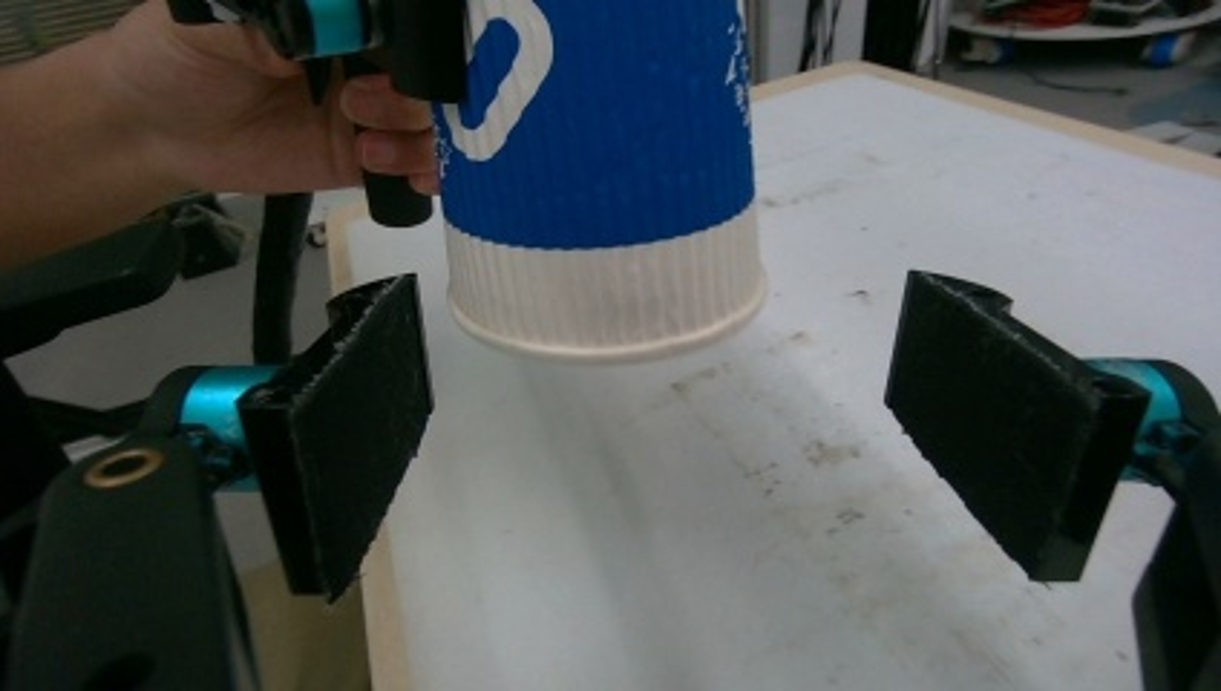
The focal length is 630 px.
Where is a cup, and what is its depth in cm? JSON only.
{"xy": [594, 133], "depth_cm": 10.6}
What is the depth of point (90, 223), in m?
0.239
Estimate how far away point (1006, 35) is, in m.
2.366
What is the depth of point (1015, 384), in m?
0.081
